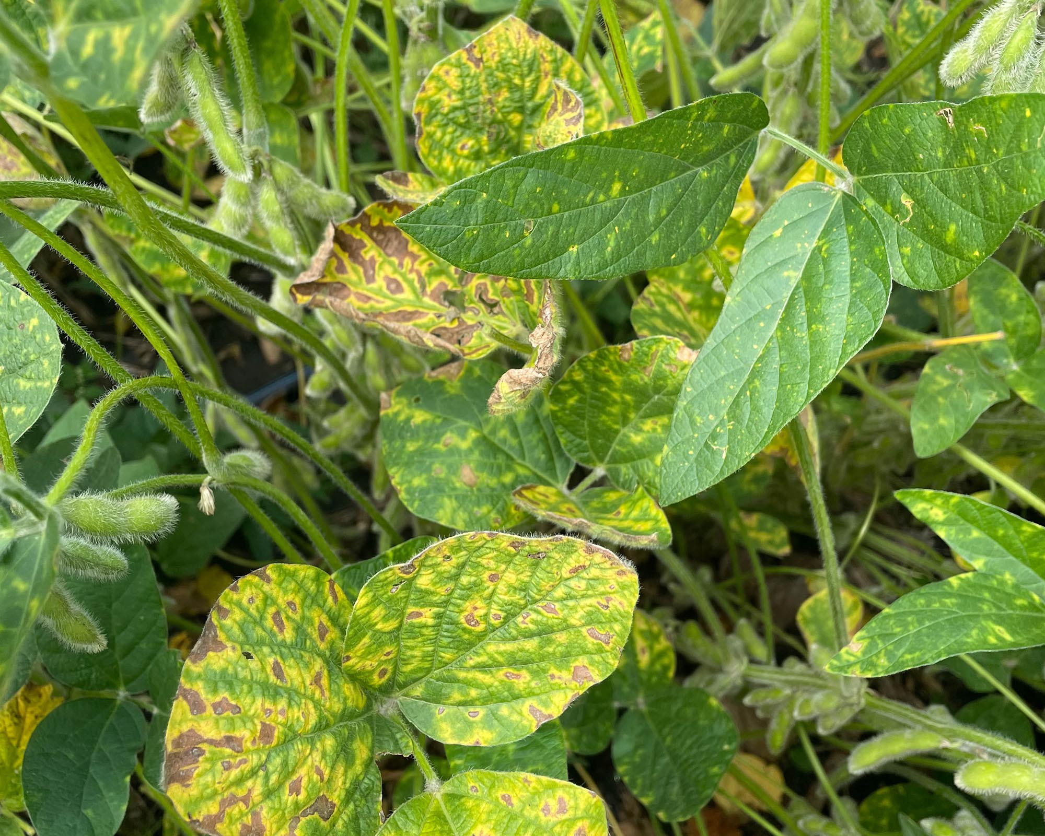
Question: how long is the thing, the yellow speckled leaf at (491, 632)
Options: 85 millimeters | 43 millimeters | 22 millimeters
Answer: 85 millimeters

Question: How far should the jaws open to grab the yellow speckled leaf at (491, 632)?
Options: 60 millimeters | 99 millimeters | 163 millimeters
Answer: 60 millimeters

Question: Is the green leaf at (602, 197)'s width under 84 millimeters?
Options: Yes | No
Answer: Yes

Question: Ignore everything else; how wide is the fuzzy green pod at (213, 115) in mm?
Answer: 12 millimeters

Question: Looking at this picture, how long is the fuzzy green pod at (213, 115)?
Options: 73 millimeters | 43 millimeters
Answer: 43 millimeters

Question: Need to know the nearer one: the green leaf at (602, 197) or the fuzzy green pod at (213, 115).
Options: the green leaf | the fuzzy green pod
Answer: the green leaf

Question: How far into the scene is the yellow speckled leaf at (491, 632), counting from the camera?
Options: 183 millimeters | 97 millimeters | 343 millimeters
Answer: 343 millimeters

